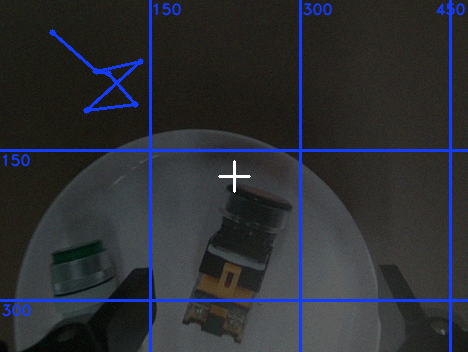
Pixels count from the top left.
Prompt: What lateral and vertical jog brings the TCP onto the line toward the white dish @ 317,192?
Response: Shift 25 millimetres to the right and 26 millimetres up.

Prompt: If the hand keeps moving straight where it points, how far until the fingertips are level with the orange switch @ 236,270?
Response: Around 7 millimetres to go.

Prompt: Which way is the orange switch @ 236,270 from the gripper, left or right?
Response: For the orange switch @ 236,270, it's left.

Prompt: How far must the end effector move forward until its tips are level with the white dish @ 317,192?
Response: Approx. 34 millimetres.

